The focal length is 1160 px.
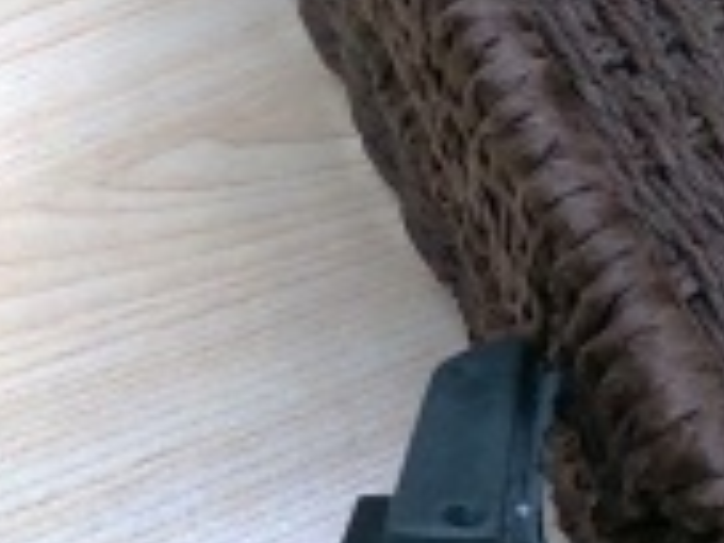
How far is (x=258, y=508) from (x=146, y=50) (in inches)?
4.14

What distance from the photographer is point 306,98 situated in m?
0.24

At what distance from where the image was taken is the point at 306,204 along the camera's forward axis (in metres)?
0.23

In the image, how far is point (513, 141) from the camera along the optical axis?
10.9 cm

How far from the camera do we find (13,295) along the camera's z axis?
0.23 m

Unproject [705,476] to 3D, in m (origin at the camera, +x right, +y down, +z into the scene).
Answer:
(0.026, 0.015, 0.084)

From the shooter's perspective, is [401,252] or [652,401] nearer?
[652,401]

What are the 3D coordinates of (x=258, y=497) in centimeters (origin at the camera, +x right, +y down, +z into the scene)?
(-1.7, 3.9, 20.2)

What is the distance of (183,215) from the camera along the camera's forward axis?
23.3cm

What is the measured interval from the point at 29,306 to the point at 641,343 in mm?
160

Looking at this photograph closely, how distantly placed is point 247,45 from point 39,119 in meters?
0.04

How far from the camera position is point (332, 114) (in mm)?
240

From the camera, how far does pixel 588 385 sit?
0.332ft

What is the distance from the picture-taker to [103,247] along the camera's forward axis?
0.760ft

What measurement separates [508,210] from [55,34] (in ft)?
0.55

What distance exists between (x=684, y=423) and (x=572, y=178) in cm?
2.7

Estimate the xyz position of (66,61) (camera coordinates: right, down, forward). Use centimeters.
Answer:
(-5.9, -4.3, 25.7)

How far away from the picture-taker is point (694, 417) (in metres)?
0.09

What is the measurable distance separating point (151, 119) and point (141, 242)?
2.9 cm
